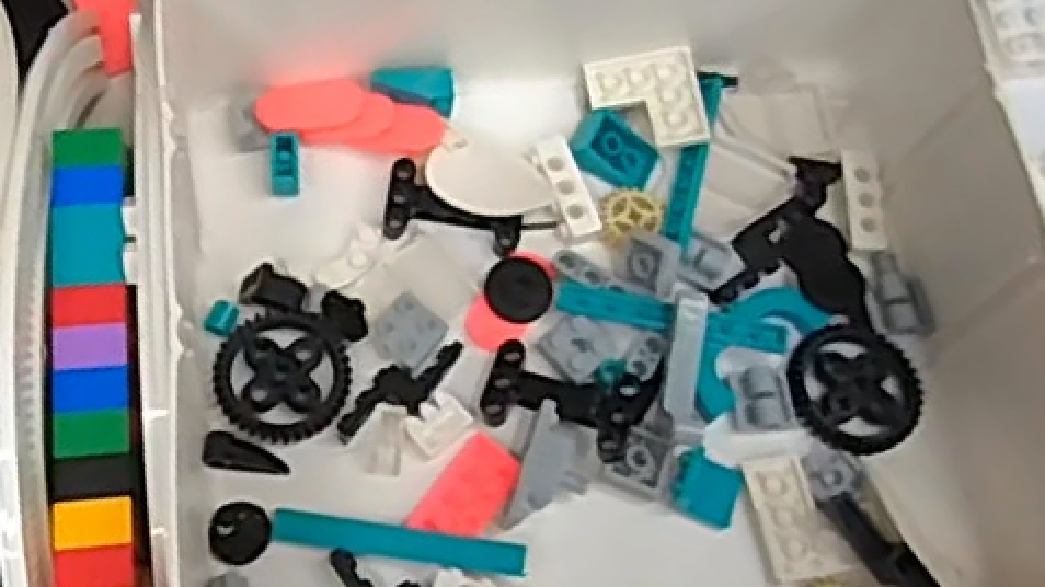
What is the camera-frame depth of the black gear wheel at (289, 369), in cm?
32.7
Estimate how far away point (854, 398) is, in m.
0.34
